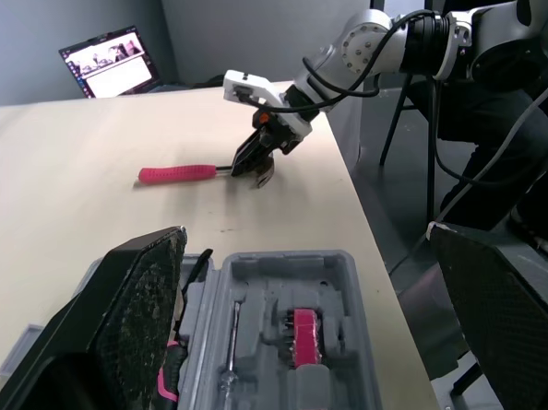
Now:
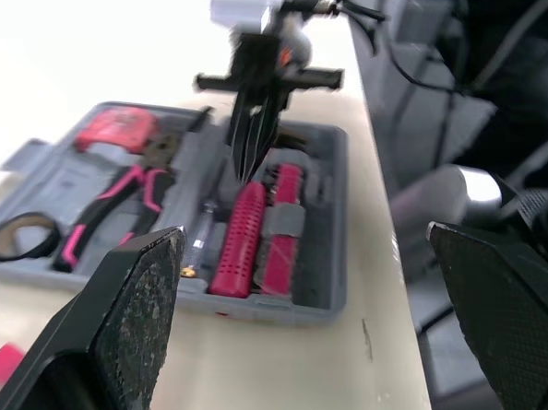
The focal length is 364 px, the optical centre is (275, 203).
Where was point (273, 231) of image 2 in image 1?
[301, 407]
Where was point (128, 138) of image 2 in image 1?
hidden
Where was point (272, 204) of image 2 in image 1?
[293, 366]
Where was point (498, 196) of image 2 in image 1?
hidden
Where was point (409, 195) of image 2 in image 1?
[422, 282]
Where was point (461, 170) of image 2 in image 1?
hidden
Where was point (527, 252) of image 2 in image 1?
on the gripper
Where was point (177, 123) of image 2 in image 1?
hidden
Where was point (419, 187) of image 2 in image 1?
[431, 273]
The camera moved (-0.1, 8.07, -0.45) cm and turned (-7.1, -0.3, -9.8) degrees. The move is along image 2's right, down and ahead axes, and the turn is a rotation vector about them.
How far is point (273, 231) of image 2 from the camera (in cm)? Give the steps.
Same point in image 1: (301, 407)
Lens distortion: small
Without the rotation = (301, 407) rotated by (7.1, 0.3, 9.8) degrees = (272, 353)
Shift in y = 353 − 231 = 122 px
Pixels from centre = 353 − 203 = 150 px
Depth = (focal length × move down − pixels from centre × move ahead) / shift = (364 × 8.07 − 150 × (-0.45)) / 122 = (2937.48 − (-67.5)) / 122 = 3004.98 / 122 = 24.6 cm
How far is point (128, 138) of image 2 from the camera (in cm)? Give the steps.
Same point in image 1: hidden, so can't triangulate
Depth by eye ≈ 31.2 cm
